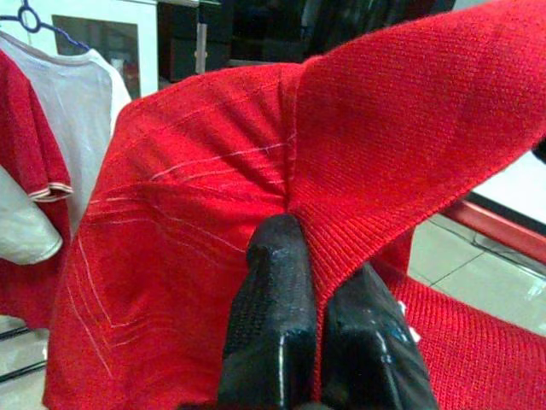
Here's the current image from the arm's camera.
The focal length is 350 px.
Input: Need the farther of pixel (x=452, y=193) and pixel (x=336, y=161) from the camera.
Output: Pixel (x=336, y=161)
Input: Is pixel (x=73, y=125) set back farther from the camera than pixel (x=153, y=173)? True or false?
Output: True
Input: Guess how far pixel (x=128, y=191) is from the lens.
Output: 0.124 m
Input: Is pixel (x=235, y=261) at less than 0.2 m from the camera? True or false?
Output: True
